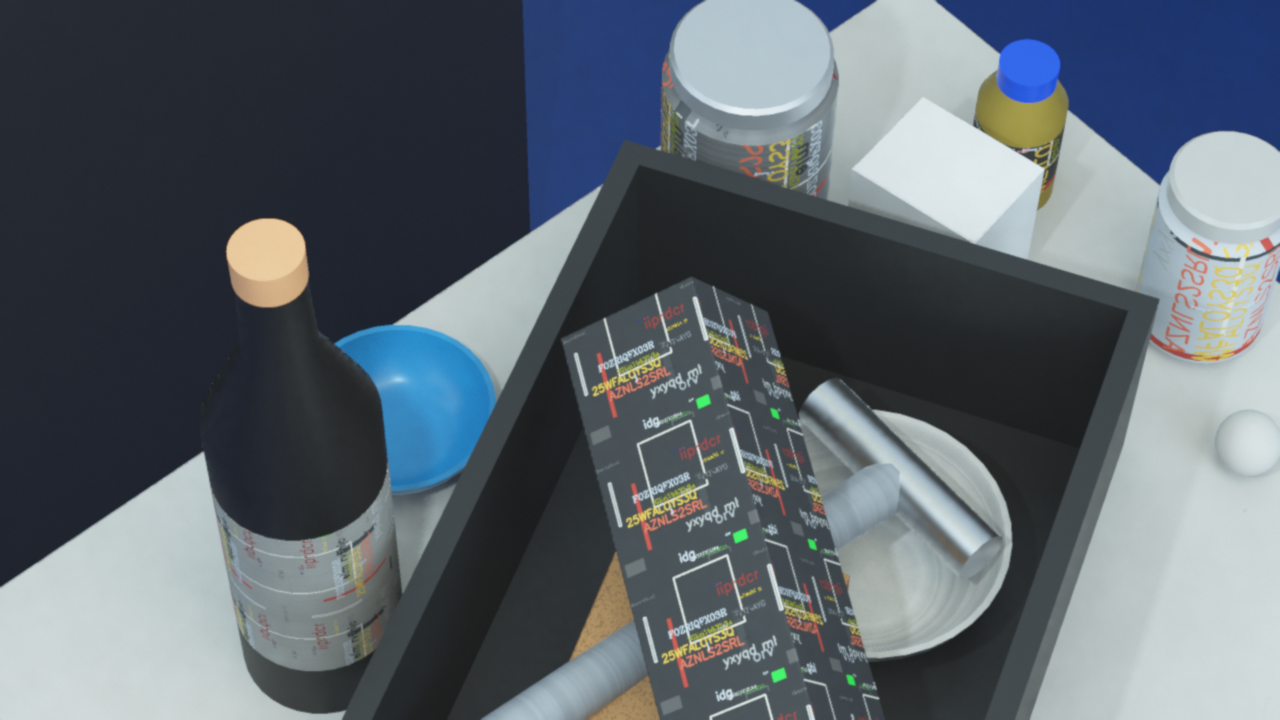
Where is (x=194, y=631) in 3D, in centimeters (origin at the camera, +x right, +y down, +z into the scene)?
(-20.7, 12.6, 142.7)

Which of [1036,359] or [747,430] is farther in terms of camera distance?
[1036,359]

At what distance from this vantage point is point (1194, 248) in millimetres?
1445

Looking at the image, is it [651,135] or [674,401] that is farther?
[651,135]

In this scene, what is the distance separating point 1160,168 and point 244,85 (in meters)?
0.865

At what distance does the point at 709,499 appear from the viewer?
1.272 metres

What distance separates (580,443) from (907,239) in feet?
0.637

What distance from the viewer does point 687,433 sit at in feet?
4.213

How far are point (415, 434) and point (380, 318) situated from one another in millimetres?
754

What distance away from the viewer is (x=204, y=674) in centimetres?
141.4

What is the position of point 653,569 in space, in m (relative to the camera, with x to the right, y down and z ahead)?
(0.006, 0.087, 1.279)

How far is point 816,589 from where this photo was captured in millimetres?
1281

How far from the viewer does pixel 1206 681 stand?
55.76 inches

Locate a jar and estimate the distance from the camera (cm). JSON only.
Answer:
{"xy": [1214, 247], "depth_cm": 144.2}

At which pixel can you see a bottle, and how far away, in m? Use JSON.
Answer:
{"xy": [298, 485], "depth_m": 1.249}

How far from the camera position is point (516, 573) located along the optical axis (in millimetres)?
1443

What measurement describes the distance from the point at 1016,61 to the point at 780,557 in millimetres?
358

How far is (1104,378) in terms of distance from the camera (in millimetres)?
1435

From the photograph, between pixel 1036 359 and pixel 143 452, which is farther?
pixel 143 452
